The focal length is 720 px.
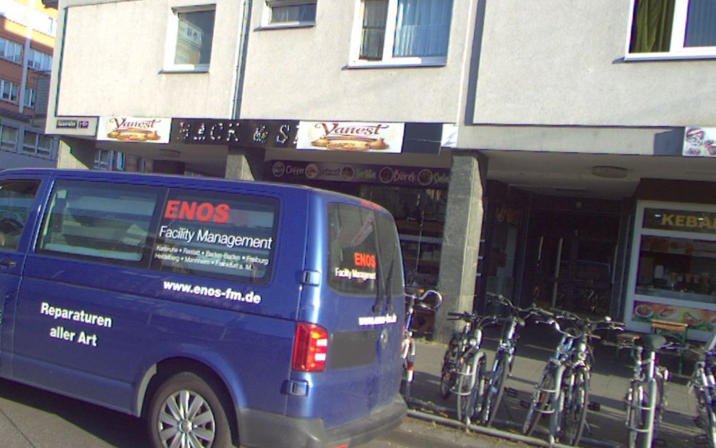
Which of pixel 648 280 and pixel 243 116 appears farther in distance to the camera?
pixel 648 280

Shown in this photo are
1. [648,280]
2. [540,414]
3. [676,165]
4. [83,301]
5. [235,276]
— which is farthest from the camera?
[648,280]

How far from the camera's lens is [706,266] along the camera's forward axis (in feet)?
58.3

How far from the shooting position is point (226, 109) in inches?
545

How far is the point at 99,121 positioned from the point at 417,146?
725cm

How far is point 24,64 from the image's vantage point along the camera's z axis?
163 ft

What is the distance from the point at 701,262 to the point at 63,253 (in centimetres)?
1614

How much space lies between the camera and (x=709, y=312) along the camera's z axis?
1296cm

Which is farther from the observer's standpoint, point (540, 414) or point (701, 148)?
point (701, 148)

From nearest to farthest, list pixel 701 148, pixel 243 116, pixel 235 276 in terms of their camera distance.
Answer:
pixel 235 276 < pixel 701 148 < pixel 243 116

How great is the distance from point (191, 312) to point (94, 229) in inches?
47.6

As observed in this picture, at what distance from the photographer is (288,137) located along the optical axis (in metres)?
13.3

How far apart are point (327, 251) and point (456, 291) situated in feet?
26.0

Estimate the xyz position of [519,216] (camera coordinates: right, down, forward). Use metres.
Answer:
(3.54, -0.15, 16.89)

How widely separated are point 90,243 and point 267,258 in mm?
2030

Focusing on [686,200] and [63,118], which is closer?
[686,200]

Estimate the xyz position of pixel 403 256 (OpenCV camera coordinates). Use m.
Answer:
(0.33, 0.24, 5.67)

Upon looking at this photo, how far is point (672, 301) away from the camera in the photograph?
13148 millimetres

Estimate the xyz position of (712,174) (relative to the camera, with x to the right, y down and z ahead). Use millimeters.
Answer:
(5417, -733, 12208)

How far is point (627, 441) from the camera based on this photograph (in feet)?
23.6

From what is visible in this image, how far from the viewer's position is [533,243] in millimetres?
17560

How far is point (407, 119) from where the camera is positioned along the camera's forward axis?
487 inches

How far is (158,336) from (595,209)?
14302mm
